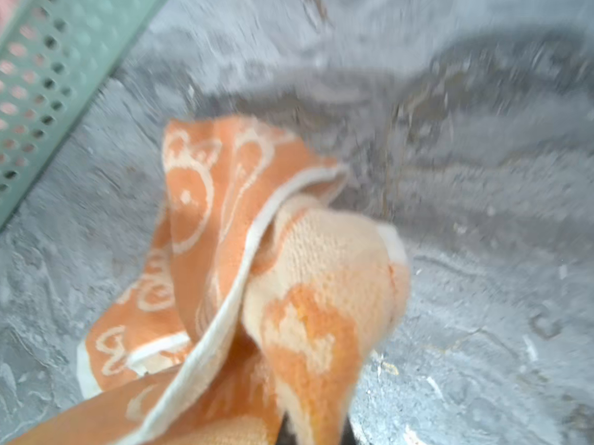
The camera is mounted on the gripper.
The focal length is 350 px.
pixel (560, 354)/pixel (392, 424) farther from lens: Pixel (392, 424).
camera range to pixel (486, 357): 19 cm.
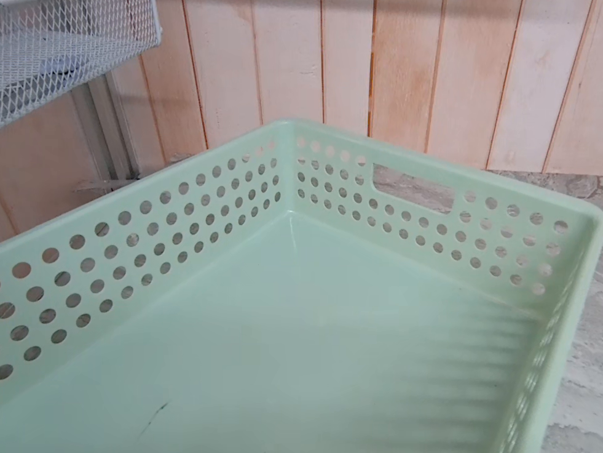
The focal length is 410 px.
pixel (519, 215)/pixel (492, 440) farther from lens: Pixel (519, 215).
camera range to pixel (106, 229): 26 cm.
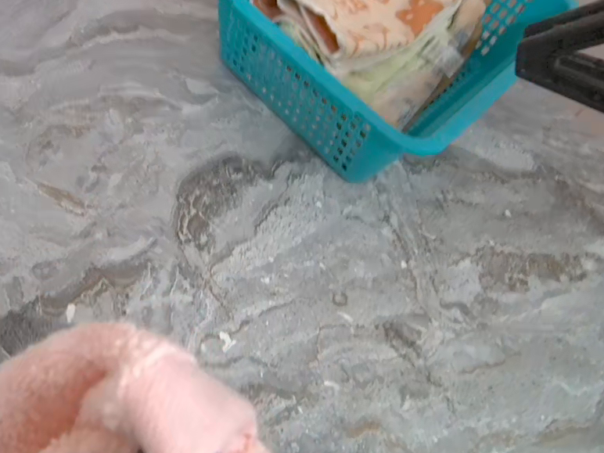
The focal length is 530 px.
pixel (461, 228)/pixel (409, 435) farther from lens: Pixel (461, 228).
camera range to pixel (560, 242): 59 cm.
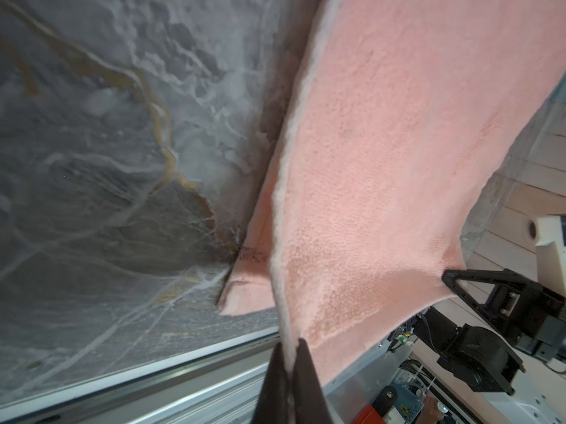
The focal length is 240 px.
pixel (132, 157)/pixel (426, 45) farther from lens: Pixel (426, 45).
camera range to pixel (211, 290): 12 cm.
